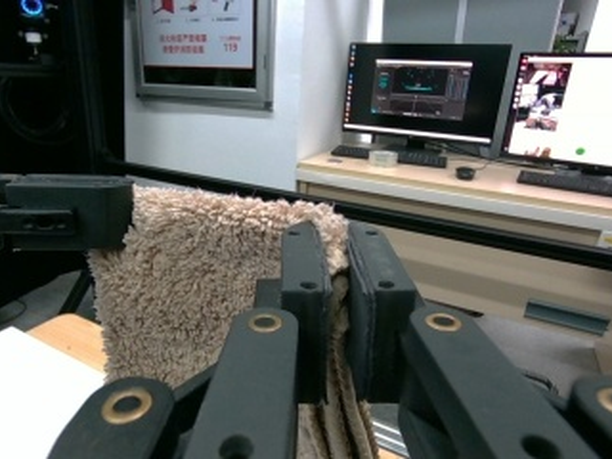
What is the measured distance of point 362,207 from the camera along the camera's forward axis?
1.121 m

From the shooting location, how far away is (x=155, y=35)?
154.7 cm

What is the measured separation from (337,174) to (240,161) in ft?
1.287

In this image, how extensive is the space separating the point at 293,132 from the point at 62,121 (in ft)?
2.798

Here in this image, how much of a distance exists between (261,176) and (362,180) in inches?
15.53

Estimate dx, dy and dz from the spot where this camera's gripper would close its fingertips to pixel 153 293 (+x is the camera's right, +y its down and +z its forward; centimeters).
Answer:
(-6.3, 1.6, 4.2)

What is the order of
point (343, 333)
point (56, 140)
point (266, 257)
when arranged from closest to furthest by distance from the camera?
point (343, 333) < point (266, 257) < point (56, 140)

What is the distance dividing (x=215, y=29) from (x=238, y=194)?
628 millimetres

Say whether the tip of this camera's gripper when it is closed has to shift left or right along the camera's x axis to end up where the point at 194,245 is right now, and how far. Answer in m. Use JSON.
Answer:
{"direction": "left", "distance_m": 0.045}

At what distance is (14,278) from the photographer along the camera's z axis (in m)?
1.716

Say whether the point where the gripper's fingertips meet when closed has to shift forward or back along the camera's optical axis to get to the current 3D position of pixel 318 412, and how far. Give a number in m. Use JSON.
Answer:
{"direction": "back", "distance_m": 0.019}

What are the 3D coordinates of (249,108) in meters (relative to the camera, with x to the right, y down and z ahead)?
(-0.203, -0.436, 1.483)

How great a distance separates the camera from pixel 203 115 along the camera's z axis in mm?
1574

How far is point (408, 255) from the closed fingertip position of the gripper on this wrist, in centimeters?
137.9

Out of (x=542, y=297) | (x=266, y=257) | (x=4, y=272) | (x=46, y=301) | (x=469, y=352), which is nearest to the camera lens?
(x=469, y=352)

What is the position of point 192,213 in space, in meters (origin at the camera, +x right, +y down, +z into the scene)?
(-0.040, -0.006, 0.146)

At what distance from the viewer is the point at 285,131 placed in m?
1.454

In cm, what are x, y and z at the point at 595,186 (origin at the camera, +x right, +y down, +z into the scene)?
(89.9, -13.4, 130.8)

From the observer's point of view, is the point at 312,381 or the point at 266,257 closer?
the point at 312,381

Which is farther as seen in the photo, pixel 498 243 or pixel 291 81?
pixel 291 81

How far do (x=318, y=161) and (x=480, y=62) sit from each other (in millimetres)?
684

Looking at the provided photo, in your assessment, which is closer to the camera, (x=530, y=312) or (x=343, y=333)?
(x=343, y=333)

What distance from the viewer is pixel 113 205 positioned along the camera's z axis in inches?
5.79

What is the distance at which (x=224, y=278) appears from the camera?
14.3 cm

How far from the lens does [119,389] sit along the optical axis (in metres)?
0.057

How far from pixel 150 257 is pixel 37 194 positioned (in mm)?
43

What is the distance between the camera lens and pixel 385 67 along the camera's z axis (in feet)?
5.458
